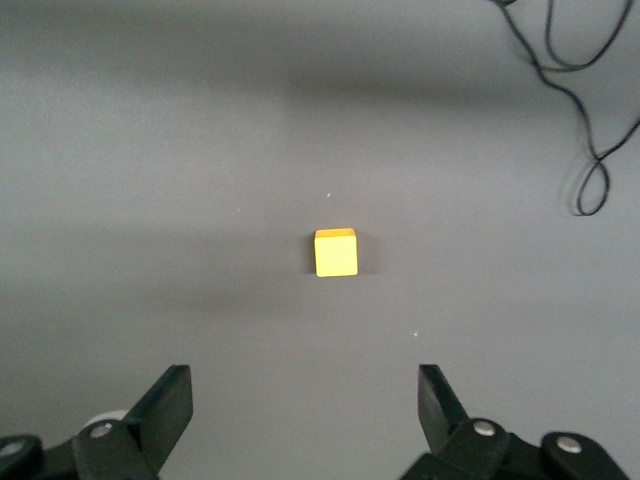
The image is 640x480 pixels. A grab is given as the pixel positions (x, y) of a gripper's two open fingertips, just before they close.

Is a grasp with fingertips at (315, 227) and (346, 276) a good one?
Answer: Yes

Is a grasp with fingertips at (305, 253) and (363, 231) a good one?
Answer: Yes

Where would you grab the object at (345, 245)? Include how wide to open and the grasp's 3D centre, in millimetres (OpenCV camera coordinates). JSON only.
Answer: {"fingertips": [[308, 252], [363, 248]], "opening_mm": 71, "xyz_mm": [17, 12, 507]}

